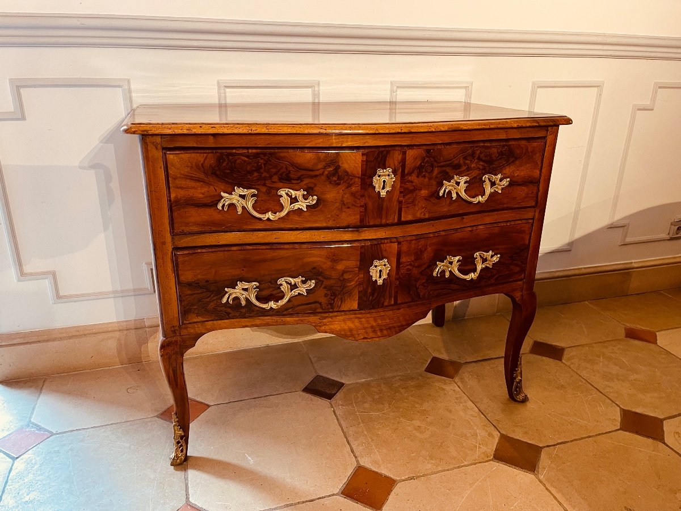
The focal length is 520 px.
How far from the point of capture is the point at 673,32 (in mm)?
1987

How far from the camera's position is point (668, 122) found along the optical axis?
2.14 m

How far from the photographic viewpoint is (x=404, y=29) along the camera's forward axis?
1641mm

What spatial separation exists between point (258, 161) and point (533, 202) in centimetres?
73

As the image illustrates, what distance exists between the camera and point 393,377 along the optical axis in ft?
5.65

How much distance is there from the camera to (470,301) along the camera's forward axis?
211 centimetres

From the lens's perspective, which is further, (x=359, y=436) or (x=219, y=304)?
(x=359, y=436)

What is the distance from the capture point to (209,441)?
1.43 m

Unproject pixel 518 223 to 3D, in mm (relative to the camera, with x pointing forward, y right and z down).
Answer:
(1350, 464, -84)

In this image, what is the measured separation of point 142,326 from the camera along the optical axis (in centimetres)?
174

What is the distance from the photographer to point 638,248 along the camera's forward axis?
2.33 metres

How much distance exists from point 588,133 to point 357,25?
3.42 ft

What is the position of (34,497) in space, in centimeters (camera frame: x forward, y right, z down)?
(122, -72, 57)

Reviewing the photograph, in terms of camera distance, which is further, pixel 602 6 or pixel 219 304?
pixel 602 6

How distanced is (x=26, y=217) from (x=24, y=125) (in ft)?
0.88

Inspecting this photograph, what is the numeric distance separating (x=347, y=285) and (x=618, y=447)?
0.91m

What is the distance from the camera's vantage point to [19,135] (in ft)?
4.80

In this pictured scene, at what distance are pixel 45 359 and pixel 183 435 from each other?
2.18 feet

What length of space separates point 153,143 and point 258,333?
1.00 m

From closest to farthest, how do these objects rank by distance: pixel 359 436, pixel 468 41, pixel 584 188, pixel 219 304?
pixel 219 304
pixel 359 436
pixel 468 41
pixel 584 188

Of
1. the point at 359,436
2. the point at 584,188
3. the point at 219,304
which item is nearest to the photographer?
the point at 219,304

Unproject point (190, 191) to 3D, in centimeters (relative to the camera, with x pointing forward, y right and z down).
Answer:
(108, -31, -13)
